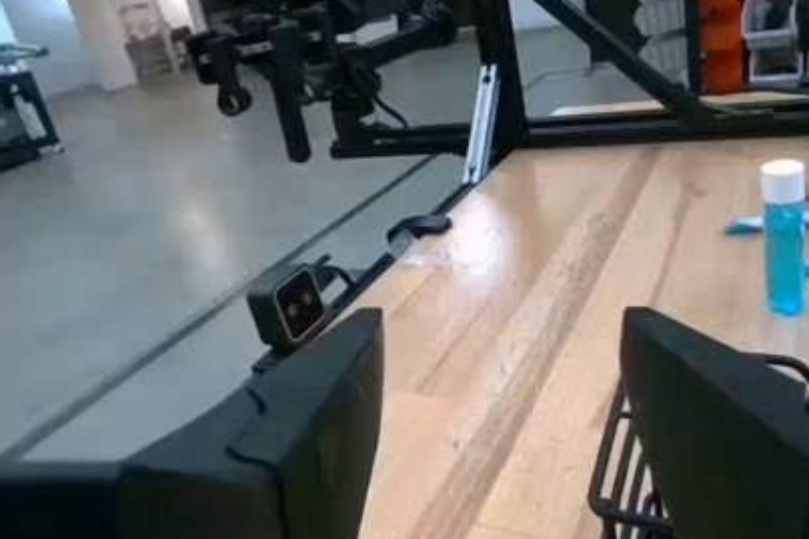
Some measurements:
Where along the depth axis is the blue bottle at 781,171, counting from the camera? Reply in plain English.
About 365 mm from the camera.
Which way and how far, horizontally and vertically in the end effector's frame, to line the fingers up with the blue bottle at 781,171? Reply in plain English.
Move the gripper 183 mm right and 46 mm down.
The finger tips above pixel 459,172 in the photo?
No.
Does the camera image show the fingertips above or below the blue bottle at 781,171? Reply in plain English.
The fingertips appear below the blue bottle at 781,171 in the camera image.
